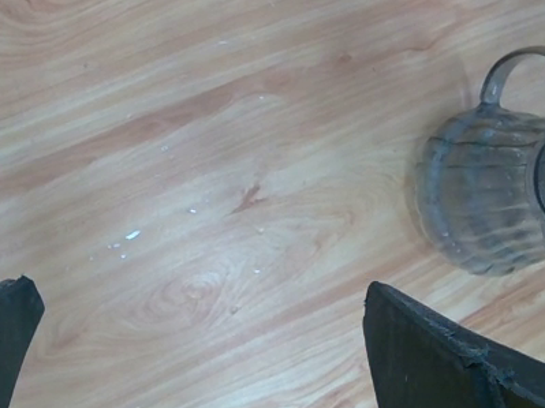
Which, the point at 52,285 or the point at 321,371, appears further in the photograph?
the point at 321,371

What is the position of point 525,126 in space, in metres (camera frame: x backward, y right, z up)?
(-0.358, 0.143, 0.044)

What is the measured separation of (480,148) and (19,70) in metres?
0.270

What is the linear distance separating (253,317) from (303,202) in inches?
3.07

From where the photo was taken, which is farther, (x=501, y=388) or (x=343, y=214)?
(x=343, y=214)

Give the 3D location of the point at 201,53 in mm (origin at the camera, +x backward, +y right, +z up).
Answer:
(-356, -44, 90)

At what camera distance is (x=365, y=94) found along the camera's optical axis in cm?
39.6

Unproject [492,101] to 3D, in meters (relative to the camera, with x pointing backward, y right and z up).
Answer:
(-0.400, 0.139, 0.065)

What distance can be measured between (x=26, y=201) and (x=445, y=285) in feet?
0.904

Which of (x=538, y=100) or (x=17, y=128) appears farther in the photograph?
(x=538, y=100)

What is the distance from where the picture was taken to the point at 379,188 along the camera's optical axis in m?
0.396

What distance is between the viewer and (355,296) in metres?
0.386

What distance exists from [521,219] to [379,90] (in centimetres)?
12.1

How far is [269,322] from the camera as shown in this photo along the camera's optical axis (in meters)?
0.364

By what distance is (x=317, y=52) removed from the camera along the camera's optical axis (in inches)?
15.13

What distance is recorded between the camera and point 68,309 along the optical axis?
12.57 inches

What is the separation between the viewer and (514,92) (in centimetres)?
44.0

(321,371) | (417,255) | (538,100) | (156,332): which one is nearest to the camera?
(156,332)

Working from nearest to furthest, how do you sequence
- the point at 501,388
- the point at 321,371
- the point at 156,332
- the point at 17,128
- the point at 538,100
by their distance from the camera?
the point at 501,388 < the point at 17,128 < the point at 156,332 < the point at 321,371 < the point at 538,100

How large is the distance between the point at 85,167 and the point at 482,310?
0.282 m

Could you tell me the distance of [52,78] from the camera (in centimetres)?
32.2

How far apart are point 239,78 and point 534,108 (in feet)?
0.726

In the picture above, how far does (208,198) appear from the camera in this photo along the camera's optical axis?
353 millimetres
